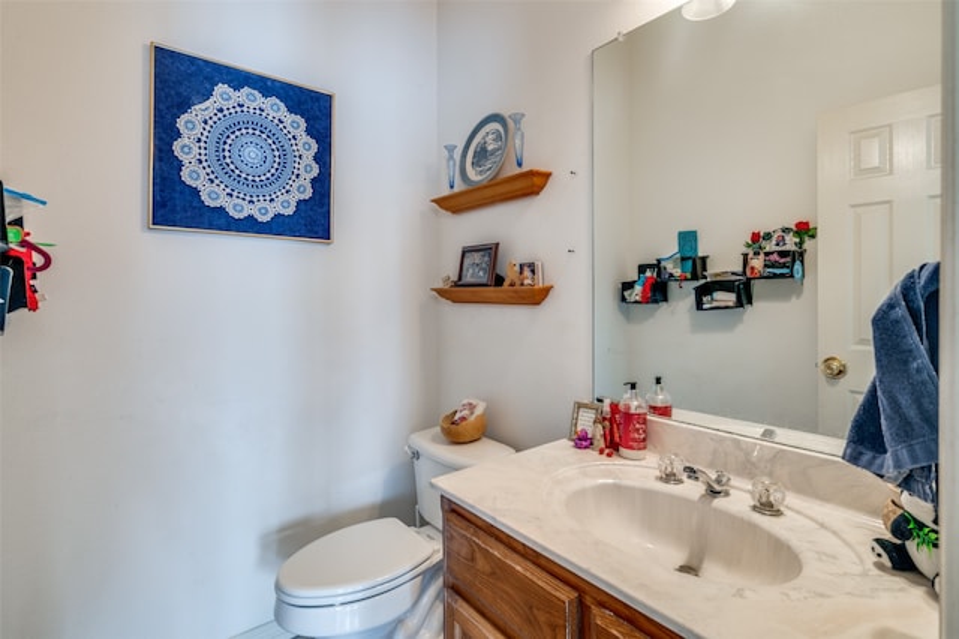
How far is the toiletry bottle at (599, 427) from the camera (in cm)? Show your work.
Edge pixels: (597, 398), (600, 451)
True span ≈ 14.3 cm
Apparent span = √((600 - 597)² + (451 - 398)²) = 53 px
Focal length ≈ 450 px
Distance = focal length · true span / apparent span = 450 · 14.3 / 53 = 121.4 cm
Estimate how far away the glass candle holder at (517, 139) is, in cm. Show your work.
Edge pixels: (514, 112), (522, 168)
True span ≈ 19.1 cm
Apparent span = √((522 - 514)² + (168 - 112)²) = 57 px
Distance = focal length · true span / apparent span = 450 · 19.1 / 57 = 150.8 cm
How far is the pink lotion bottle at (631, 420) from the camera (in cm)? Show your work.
Edge pixels: (633, 381), (632, 459)
True span ≈ 20.0 cm
Apparent span = √((633 - 632)² + (459 - 381)²) = 78 px
Distance = focal length · true span / apparent span = 450 · 20.0 / 78 = 115.4 cm
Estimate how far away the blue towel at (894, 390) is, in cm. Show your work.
Edge pixels: (927, 262), (924, 502)
True span ≈ 32.4 cm
Apparent span = √((927 - 924)² + (502 - 262)²) = 240 px
Distance = focal length · true span / apparent span = 450 · 32.4 / 240 = 60.8 cm
